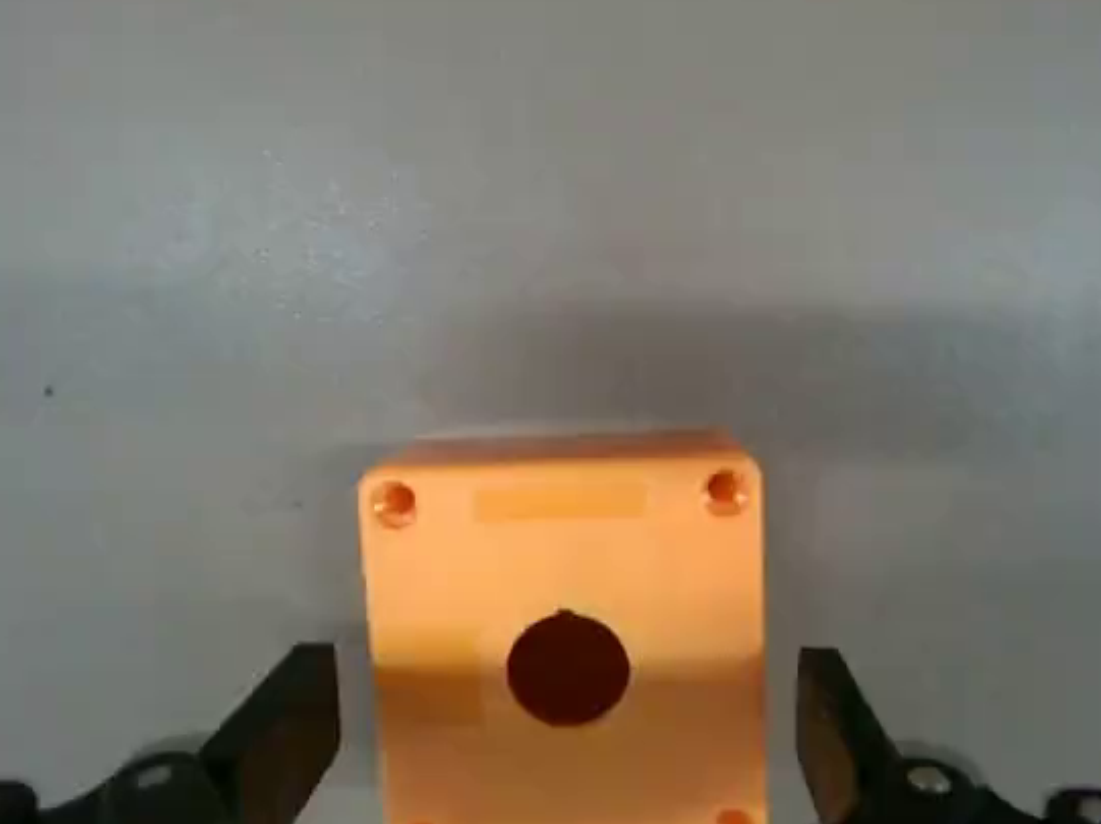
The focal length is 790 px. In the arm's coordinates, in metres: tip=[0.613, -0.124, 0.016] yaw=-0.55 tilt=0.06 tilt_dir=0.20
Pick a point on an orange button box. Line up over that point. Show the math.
Orange button box: pixel (564, 576)
Where the gripper would land: (572, 659)
Gap right in the picture ≈ 0.000 m
Gap up in the picture ≈ 0.021 m
Picture right, in the arm's axes = (cos(yaw), sin(yaw)) = (cos(-0.55), sin(-0.55)) = (0.853, -0.523)
Picture up, in the arm's axes = (-sin(yaw), cos(yaw)) = (0.523, 0.853)
Move = gap right × picture right + gap up × picture up = 0.000 × (0.853, -0.523) + 0.021 × (0.523, 0.853) = (0.011, 0.018) m
New position = tip + move = (0.613, -0.124) + (0.011, 0.018) = (0.624, -0.106) m
Length of the move = √(0.011² + 0.018²) = 0.021 m
Lined up to begin with (within 0.02 m)? 0.021 ≥ 0.02, so no
